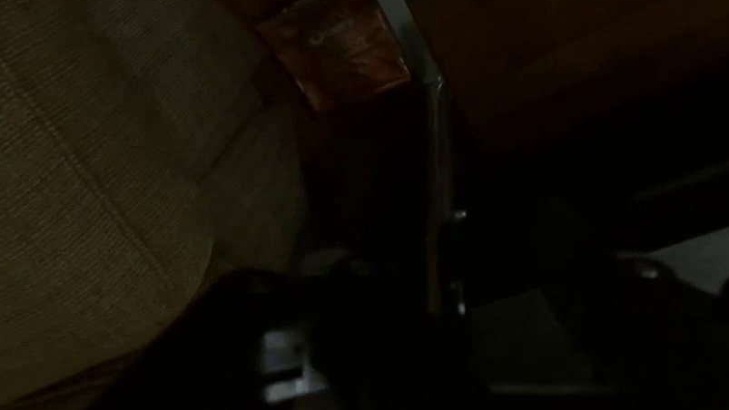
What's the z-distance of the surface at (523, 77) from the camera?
0.812 meters
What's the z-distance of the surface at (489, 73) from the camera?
0.811 meters
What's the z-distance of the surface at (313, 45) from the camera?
0.790 meters
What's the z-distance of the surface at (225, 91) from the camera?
0.691 meters
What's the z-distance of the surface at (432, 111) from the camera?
0.648 meters
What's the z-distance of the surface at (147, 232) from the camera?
0.458 meters
